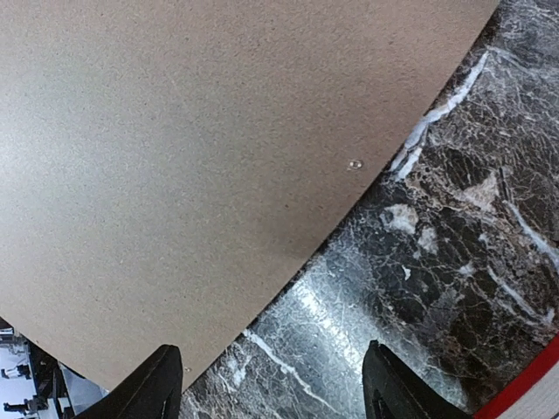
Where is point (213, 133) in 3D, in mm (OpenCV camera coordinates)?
(-24, -31, 118)

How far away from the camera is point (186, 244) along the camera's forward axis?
0.461 feet

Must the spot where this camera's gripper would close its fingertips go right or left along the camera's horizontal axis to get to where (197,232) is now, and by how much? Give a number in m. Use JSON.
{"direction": "left", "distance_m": 0.035}

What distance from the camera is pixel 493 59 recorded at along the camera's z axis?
0.295ft

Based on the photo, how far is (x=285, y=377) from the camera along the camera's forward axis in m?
0.145

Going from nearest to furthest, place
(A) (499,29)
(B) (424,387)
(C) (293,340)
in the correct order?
1. (B) (424,387)
2. (A) (499,29)
3. (C) (293,340)

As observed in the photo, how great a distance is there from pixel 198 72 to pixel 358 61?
0.063 meters

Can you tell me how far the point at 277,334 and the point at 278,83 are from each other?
4.87 inches

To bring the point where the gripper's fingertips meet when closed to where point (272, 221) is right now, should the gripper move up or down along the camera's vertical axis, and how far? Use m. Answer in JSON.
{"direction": "up", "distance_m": 0.047}

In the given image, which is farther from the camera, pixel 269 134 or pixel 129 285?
pixel 129 285

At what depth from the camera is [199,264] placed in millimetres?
145

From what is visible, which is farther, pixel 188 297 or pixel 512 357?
pixel 188 297

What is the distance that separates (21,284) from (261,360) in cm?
17.1

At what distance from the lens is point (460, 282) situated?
97 millimetres

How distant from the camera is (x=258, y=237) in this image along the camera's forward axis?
0.138m

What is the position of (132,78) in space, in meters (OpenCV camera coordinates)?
(-0.057, -0.054, 0.106)

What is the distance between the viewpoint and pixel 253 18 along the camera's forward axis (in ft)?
0.318

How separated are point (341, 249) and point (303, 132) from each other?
0.181 ft

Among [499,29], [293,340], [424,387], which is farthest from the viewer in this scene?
[293,340]

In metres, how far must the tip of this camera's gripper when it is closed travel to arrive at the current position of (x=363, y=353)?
0.050

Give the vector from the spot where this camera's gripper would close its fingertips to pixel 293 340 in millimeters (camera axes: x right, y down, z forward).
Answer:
(11, 16, 51)

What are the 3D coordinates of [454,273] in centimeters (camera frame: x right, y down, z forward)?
(7.0, 2.4, 9.9)

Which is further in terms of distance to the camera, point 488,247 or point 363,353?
point 363,353

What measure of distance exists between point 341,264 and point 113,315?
5.32 inches

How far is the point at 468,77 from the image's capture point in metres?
0.098

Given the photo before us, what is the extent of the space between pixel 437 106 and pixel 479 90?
2.0cm

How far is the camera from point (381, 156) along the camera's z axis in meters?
0.120
